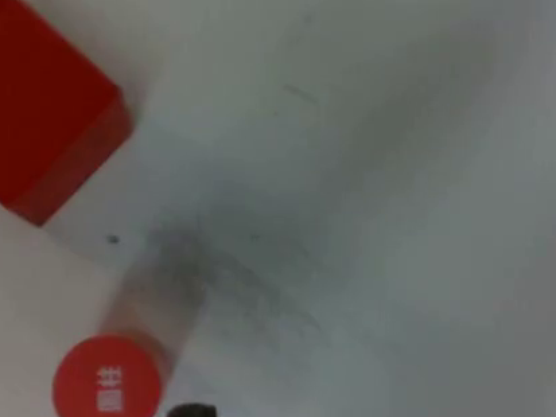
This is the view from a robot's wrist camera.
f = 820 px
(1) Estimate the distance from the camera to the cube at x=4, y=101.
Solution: 22.7 cm
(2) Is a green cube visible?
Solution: no
